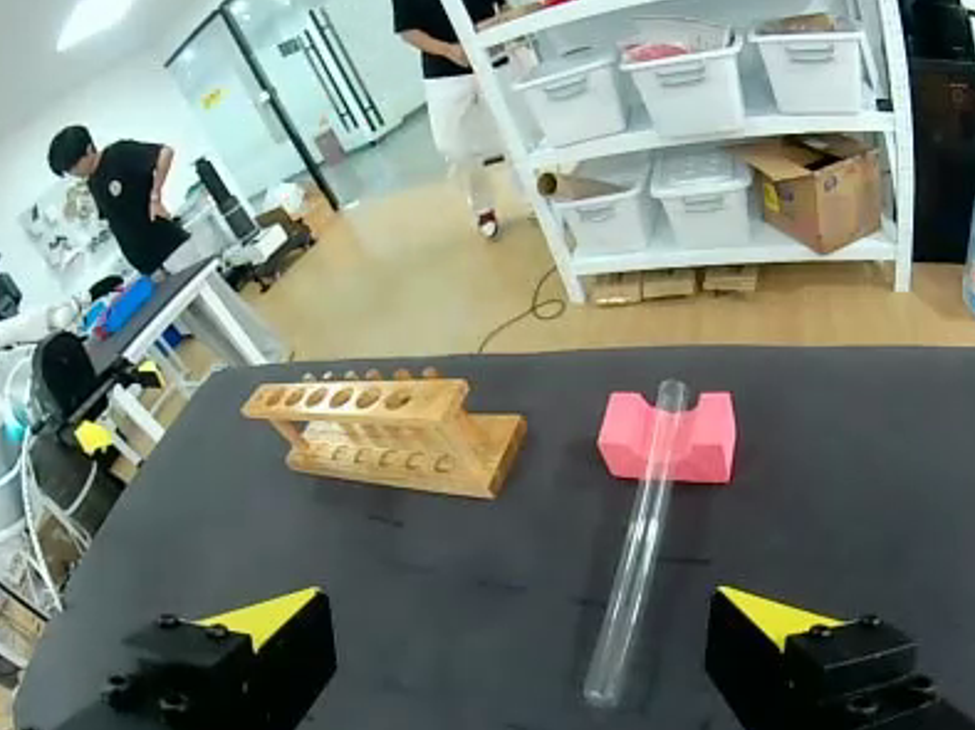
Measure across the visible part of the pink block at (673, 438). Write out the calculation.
Physical size ≈ 8.4 cm
Edges: (600, 438), (736, 438)
Apparent size = 736 − 600 = 136 px
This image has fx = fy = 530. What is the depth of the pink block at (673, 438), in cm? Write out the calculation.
Depth = focal length × physical size ÷ apparent size = 530 × 8.4 ÷ 136 = 32.7 cm
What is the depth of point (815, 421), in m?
0.31
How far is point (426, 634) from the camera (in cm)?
30.8
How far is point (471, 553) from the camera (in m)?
0.34
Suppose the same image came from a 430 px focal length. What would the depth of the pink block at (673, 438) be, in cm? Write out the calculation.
Depth = focal length × physical size ÷ apparent size = 430 × 8.4 ÷ 136 = 26.6 cm
